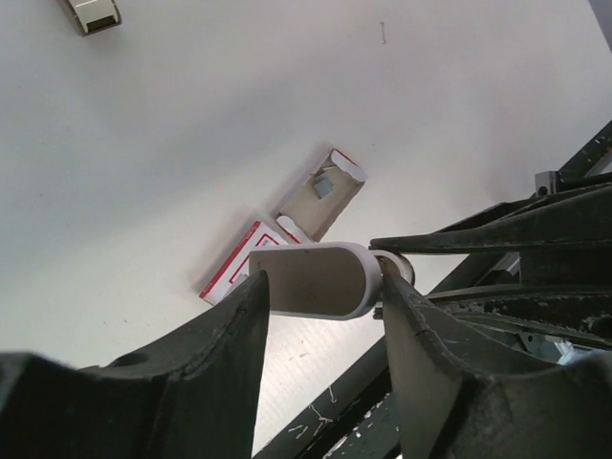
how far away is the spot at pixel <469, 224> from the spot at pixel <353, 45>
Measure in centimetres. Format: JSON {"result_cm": 23.4}
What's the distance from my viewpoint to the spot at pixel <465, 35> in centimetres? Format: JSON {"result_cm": 40.2}
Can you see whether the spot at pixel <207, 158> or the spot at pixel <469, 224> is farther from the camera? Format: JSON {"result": "spot at pixel <207, 158>"}
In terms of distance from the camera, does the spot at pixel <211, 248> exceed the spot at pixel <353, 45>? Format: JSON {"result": false}
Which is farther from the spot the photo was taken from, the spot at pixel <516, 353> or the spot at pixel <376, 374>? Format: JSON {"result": "spot at pixel <376, 374>"}
